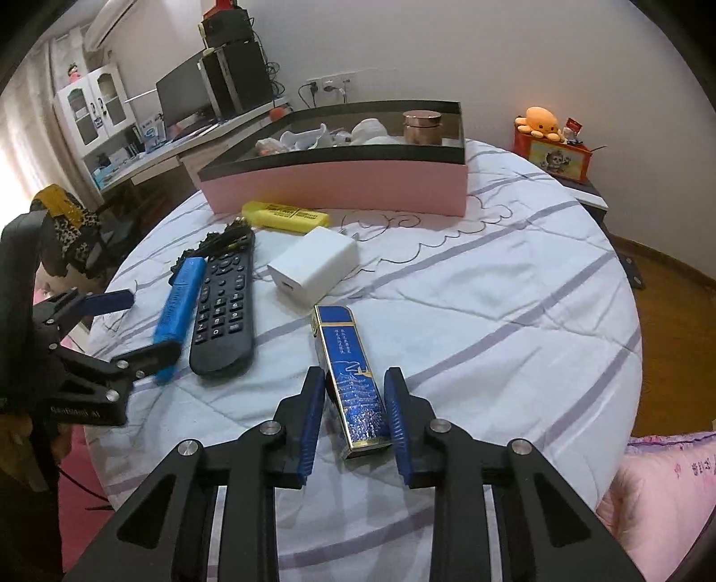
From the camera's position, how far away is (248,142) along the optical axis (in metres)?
0.32

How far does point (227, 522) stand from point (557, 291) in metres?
0.19

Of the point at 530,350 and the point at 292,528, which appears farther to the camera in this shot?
the point at 530,350

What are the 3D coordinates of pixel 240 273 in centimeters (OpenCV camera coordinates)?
(-8.2, -2.5, 19.1)

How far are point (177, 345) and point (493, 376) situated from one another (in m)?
0.18

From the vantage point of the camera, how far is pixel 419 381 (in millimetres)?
125

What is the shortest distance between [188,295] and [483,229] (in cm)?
22.9

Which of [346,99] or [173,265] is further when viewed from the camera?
[346,99]

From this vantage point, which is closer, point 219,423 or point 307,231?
point 219,423

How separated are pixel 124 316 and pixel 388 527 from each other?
278mm

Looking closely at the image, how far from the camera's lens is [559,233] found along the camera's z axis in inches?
6.78

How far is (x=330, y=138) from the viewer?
0.26m

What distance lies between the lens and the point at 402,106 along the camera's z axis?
0.32 metres

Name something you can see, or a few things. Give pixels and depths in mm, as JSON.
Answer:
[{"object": "blue-and-gold printed box", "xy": [353, 380], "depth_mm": 117}, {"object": "pink tray", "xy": [340, 183], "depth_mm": 216}]

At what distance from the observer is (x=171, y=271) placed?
0.753ft

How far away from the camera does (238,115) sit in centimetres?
92.7

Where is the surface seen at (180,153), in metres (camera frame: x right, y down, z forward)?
(-0.768, -0.684, 0.913)

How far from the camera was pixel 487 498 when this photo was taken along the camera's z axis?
0.08 m
